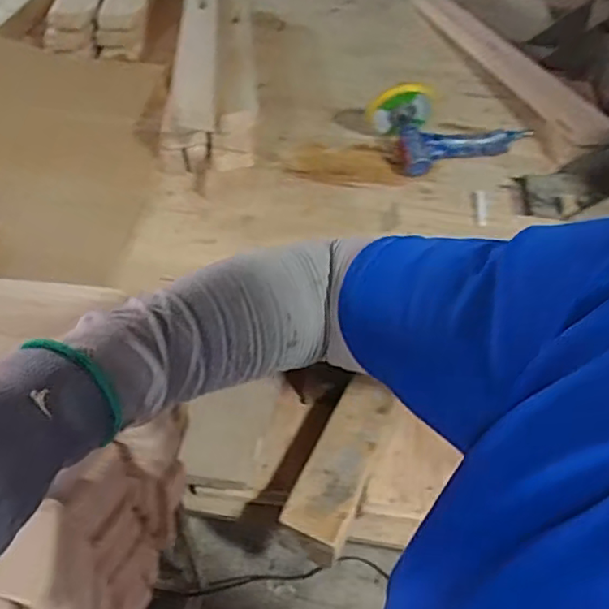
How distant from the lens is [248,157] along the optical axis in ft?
3.299

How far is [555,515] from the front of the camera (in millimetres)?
252

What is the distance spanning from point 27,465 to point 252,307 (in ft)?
0.474

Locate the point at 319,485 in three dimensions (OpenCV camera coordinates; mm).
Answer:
(28, 333, 1160)

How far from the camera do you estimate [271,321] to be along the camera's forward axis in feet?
1.115

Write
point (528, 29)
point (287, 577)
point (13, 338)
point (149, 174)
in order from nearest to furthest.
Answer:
1. point (13, 338)
2. point (149, 174)
3. point (287, 577)
4. point (528, 29)

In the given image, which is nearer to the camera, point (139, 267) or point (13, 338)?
point (13, 338)

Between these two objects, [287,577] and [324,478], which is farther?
[287,577]

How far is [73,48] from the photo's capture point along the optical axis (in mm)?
1304

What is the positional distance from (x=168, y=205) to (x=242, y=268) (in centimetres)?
68.4

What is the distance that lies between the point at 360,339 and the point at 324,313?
32 millimetres

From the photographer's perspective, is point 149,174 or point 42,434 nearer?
point 42,434

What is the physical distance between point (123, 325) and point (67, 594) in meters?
0.229

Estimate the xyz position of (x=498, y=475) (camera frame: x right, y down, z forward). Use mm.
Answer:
(84, 74, 273)

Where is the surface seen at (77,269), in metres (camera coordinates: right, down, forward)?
(-0.323, -0.050, 0.898)

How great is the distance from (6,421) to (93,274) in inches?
27.92

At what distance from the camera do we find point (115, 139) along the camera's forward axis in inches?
43.63

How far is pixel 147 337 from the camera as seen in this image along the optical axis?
0.277m

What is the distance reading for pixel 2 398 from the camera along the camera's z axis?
218 mm

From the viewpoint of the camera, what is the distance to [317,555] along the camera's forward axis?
1106 mm

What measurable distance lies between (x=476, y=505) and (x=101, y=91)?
1019mm

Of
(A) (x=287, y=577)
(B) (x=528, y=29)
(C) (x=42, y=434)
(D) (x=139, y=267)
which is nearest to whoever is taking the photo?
(C) (x=42, y=434)

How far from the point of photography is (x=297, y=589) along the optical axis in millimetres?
1410
